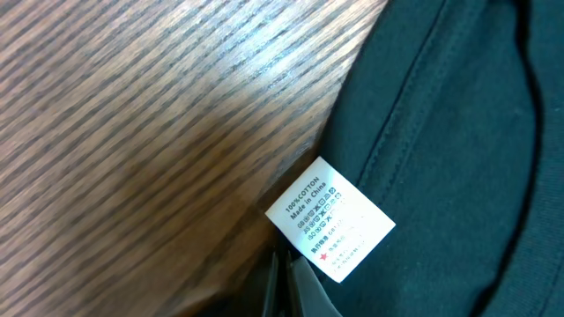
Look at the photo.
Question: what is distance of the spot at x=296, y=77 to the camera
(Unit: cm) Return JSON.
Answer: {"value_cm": 9.1}

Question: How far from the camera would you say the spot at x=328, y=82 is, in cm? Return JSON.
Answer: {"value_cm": 9.2}

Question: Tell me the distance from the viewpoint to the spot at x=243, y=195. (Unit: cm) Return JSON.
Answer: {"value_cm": 9.5}

